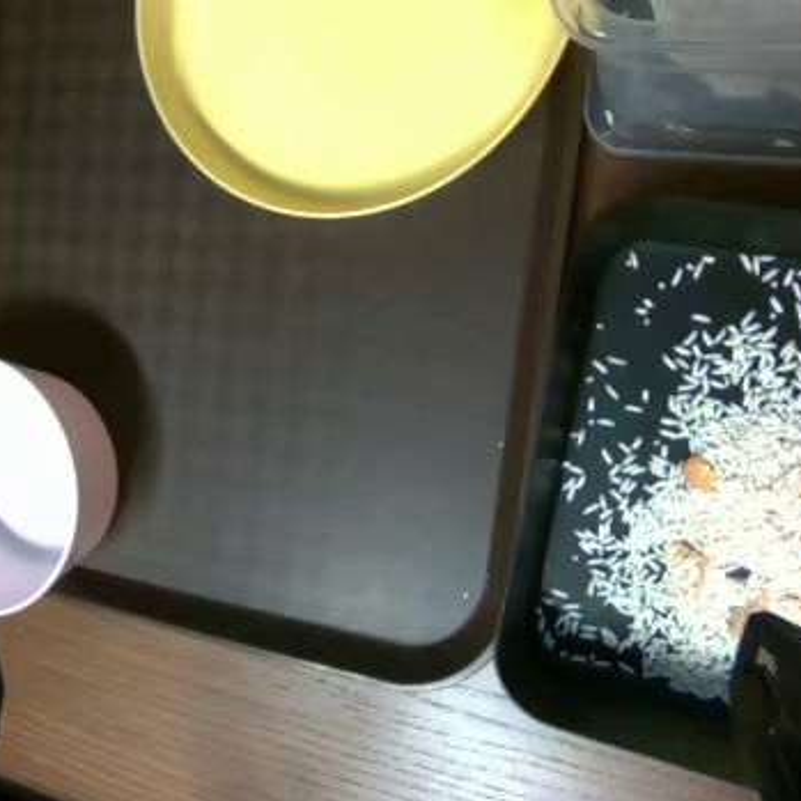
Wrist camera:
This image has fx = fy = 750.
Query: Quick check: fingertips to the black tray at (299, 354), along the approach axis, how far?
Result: Still 23.3 centimetres.
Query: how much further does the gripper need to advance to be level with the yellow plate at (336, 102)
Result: The yellow plate at (336, 102) is 26.3 centimetres ahead.
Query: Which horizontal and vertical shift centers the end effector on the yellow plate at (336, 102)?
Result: Translate 0.8 centimetres left and 5.9 centimetres up.
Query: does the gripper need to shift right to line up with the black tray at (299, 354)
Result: No.
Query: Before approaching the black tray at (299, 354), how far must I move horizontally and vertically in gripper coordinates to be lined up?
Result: It's 2.4 centimetres left and 4.1 centimetres down in the gripper's frame.
